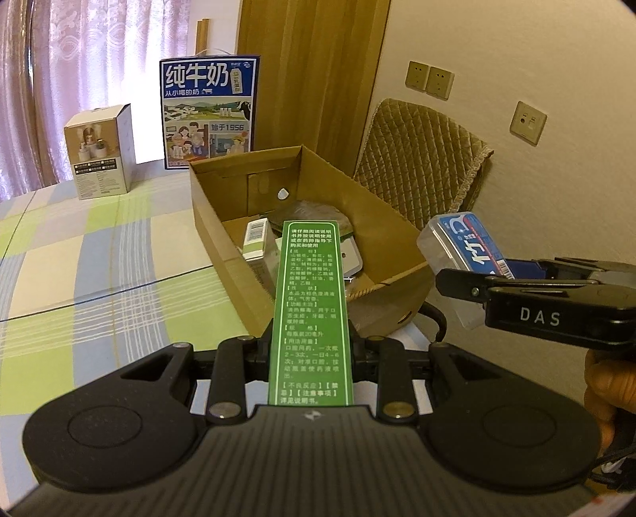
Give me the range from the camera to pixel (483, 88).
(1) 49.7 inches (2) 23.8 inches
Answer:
(2)
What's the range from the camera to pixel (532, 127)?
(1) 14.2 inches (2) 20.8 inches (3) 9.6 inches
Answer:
(2)
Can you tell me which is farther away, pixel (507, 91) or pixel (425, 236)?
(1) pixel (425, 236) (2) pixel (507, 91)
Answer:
(2)
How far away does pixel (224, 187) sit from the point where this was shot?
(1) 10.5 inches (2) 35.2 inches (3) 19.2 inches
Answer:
(3)
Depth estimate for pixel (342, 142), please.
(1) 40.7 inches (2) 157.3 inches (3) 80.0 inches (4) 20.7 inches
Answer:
(1)
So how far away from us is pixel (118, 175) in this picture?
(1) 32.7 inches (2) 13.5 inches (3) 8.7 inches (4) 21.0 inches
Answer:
(4)
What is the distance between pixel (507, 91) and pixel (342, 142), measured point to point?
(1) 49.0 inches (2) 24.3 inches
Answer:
(2)
